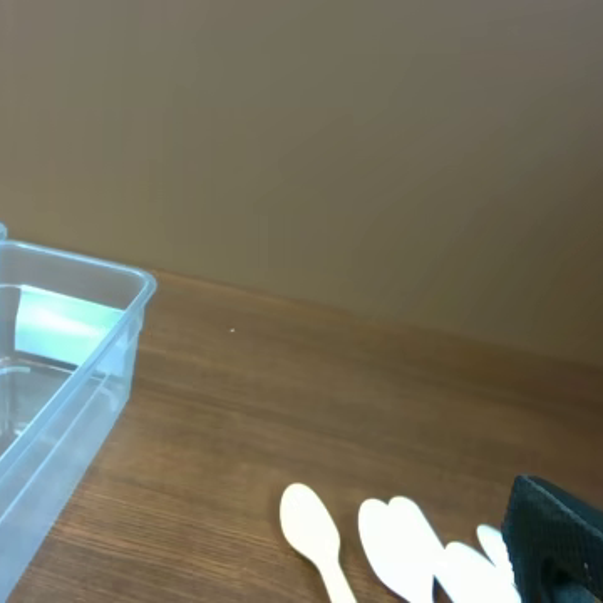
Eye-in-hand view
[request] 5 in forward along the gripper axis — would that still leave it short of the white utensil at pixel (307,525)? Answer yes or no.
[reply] Yes.
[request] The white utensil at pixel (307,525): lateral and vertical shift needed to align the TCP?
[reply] Right by 1.5 in, down by 7.6 in.
